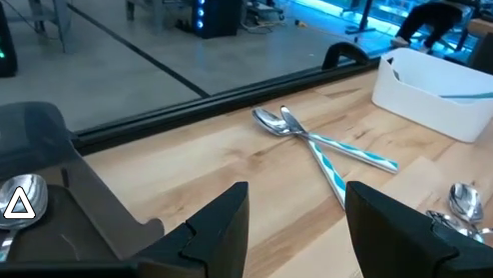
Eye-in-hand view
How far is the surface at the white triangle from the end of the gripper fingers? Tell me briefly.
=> The surface at the white triangle sits 10.1 inches from the gripper's fingertips.
